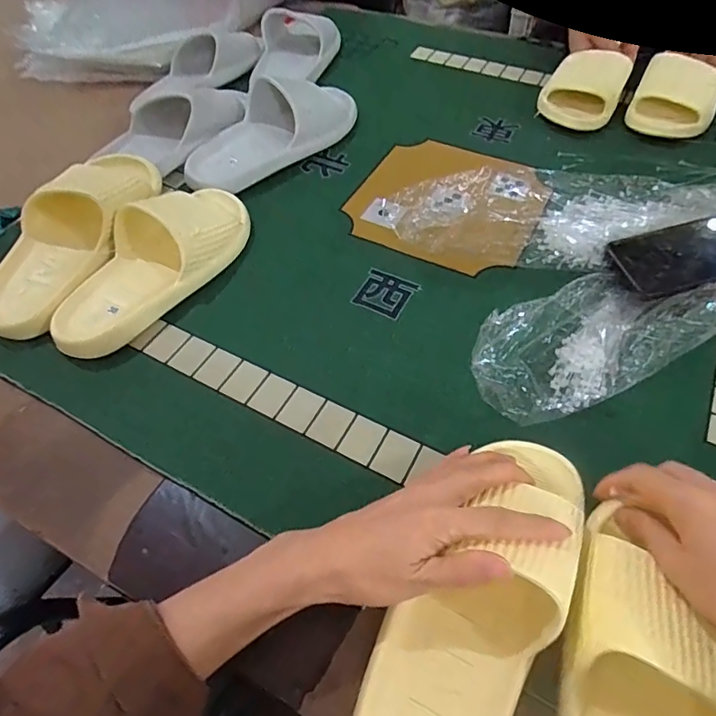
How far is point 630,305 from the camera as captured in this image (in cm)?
47.4

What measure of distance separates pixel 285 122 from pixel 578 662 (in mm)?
686

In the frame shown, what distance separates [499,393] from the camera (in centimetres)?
42.4

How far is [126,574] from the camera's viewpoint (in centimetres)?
36.9

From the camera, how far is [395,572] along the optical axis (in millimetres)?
293

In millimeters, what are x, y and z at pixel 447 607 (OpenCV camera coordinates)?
(58, 160, 320)

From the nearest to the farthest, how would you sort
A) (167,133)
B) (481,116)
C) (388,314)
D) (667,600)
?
(667,600), (388,314), (167,133), (481,116)

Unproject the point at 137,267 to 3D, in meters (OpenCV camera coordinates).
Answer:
(-0.233, -0.095, 0.523)

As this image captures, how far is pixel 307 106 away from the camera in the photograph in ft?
2.13

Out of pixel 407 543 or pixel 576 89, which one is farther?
pixel 576 89

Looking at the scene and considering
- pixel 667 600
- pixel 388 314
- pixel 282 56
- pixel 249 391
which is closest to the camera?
pixel 667 600

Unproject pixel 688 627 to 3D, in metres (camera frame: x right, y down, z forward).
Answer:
(0.188, 0.153, 0.282)

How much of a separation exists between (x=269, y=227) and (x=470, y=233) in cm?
22.4

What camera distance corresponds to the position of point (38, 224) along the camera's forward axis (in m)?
0.52

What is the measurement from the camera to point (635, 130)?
681 millimetres

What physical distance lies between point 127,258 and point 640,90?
70.1cm

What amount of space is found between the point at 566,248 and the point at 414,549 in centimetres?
37.3

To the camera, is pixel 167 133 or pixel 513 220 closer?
pixel 513 220

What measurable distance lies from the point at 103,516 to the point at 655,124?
79.3 centimetres

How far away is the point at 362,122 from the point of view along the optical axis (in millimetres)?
716

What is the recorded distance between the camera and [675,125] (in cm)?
65.8

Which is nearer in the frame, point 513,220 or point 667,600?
point 667,600

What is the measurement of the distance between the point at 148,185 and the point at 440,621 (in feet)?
1.75
